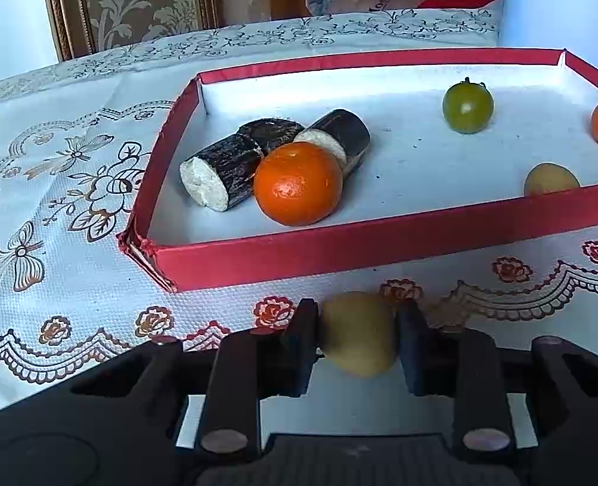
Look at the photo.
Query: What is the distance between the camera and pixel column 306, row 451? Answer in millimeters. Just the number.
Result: 61
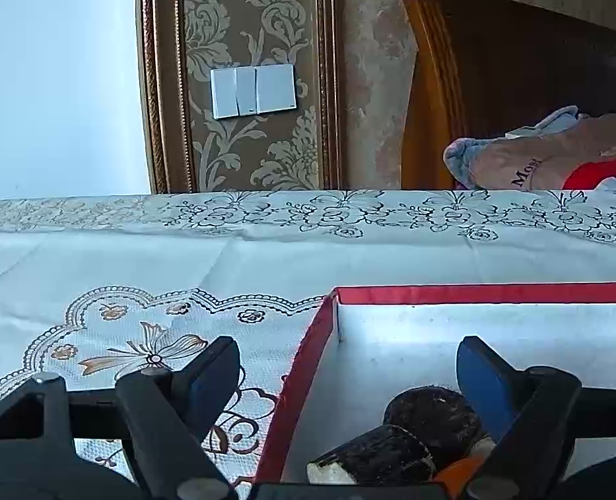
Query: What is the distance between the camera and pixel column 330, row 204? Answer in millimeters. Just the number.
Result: 522
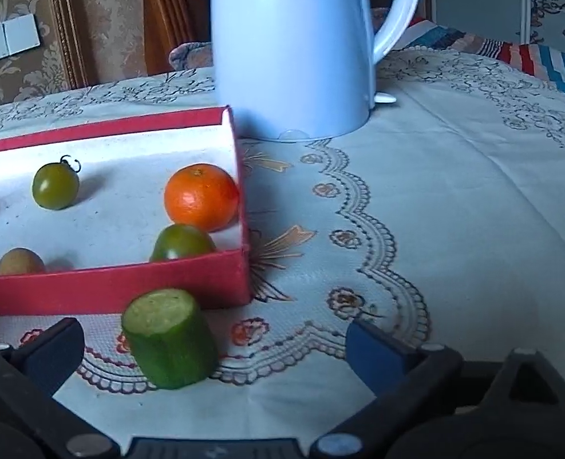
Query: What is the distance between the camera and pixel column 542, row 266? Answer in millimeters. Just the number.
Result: 212
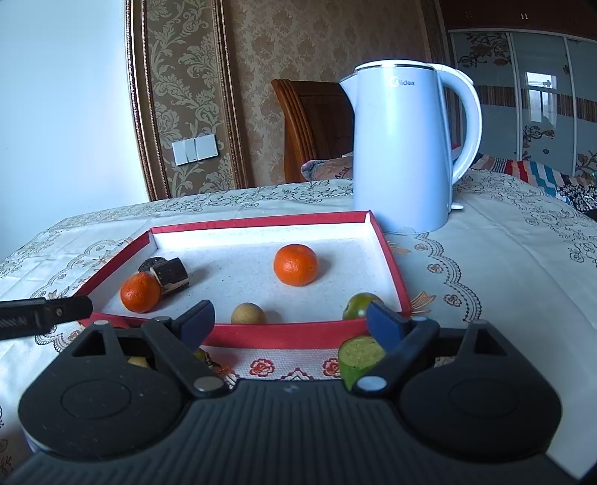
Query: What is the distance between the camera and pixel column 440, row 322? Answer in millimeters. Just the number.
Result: 193
